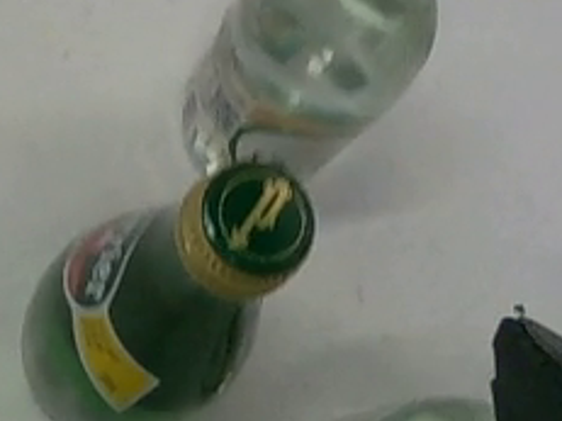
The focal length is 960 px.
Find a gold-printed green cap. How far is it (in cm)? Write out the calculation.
Location: (246, 222)
Edges: (184, 261), (308, 199)
Size in the image = √((308 - 184)² + (261 - 199)²) = 139 px
Real size ≈ 2.9 cm
Depth = focal length · real size / size in the image = 960 · 2.9 / 139 = 20.0 cm
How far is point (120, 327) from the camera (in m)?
0.24
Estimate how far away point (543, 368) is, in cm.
12.5
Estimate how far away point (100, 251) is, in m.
0.25
